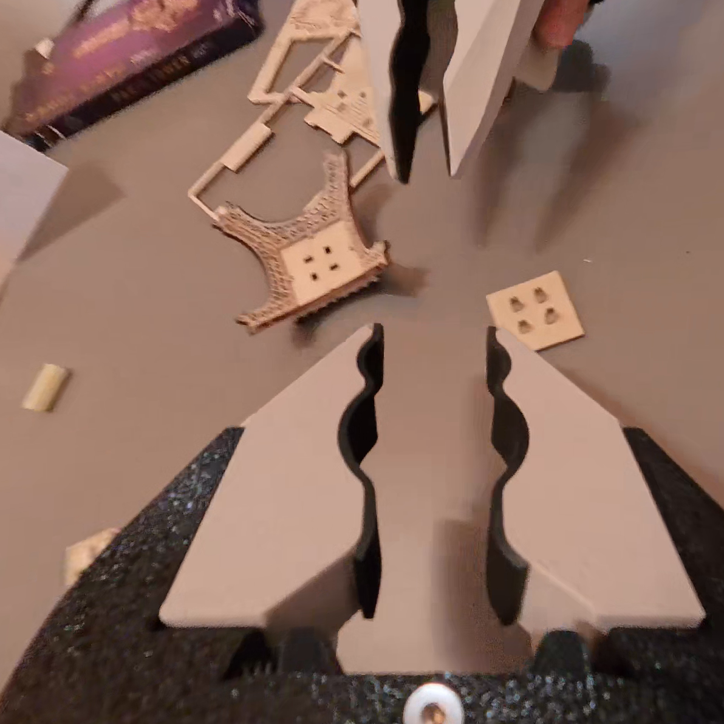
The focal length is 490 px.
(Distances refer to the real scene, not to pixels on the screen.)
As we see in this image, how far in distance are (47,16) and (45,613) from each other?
19.49 inches

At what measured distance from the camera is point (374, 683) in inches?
2.06

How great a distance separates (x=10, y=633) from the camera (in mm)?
244

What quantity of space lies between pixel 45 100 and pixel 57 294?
6.33 inches

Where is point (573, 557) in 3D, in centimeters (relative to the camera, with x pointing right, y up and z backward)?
(3.1, -2.8, -6.5)

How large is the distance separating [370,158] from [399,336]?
0.111 meters

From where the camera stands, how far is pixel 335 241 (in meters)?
0.250

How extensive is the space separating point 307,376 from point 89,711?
6.9 centimetres

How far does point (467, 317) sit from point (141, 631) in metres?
0.172

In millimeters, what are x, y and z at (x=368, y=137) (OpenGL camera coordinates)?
(7, 120, -271)

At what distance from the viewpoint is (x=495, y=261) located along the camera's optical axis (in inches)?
8.48

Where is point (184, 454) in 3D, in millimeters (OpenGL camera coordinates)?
(-79, -44, -244)

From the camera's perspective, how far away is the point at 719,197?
184mm

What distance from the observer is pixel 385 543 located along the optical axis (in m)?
0.188

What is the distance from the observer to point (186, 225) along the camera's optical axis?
30.8 cm

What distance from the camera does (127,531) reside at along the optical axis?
3.18 inches

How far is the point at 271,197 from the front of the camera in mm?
289

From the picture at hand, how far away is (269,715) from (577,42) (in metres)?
0.304
